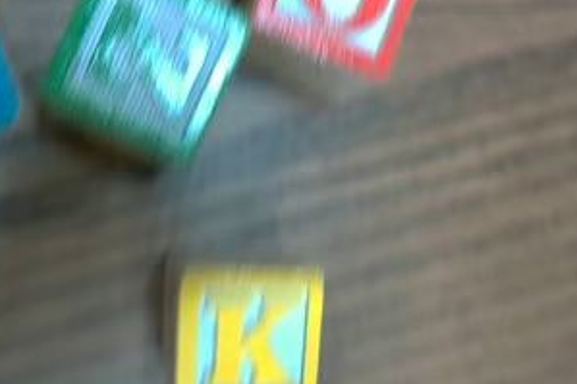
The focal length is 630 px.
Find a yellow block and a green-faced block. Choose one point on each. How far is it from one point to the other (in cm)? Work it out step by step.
Yellow block: at (247, 307), depth ~ 12.6 cm
Green-faced block: at (157, 37), depth ~ 11.3 cm
Gap across the image ~ 5.2 cm
Depth gap = 12.6 - 11.3 = 1.3 cm
Distance = sqrt(gap across the image**2 + depth gap**2) = sqrt(5.2**2 + 1.3**2) = 5.4 cm
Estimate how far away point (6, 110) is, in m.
0.11
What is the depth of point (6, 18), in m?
0.13
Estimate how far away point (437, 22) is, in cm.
15.7
